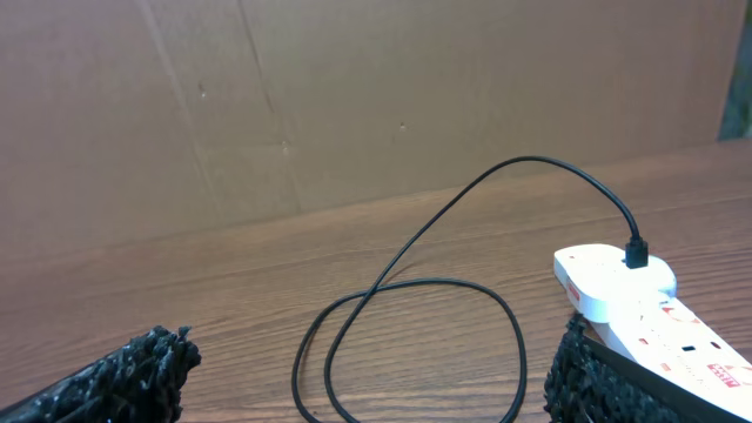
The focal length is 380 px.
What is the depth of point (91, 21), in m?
0.549
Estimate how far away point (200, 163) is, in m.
0.632
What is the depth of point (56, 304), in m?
0.541
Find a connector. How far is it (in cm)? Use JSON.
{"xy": [636, 248], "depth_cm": 27.7}
